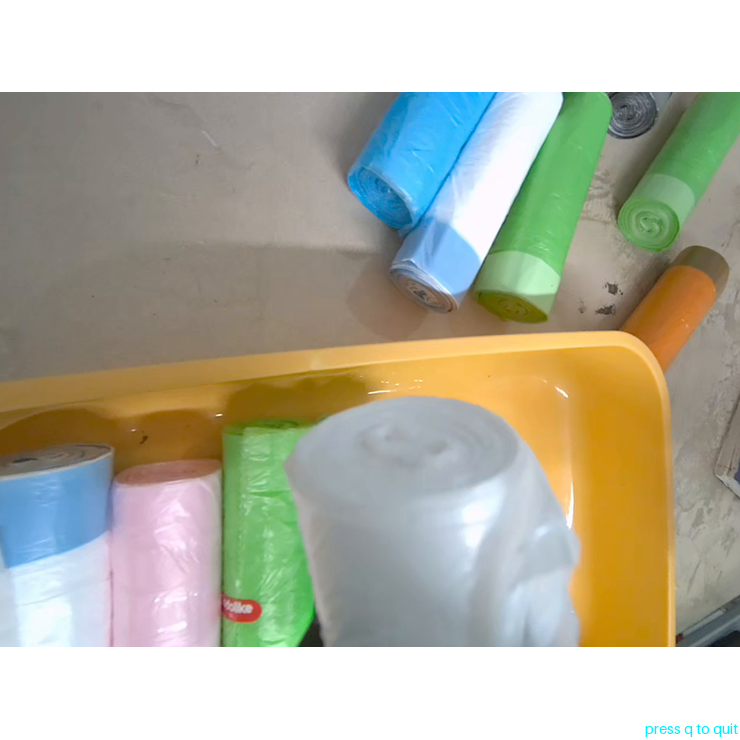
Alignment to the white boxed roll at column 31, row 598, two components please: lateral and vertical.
Correction is 5.2 in to the left and 1.6 in down.
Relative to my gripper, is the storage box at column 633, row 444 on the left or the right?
My answer: right.
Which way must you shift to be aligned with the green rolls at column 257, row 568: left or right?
From what I can see, left.
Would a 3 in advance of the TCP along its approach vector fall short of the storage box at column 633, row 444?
yep
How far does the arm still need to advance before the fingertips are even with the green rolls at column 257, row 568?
Around 2.0 in to go.
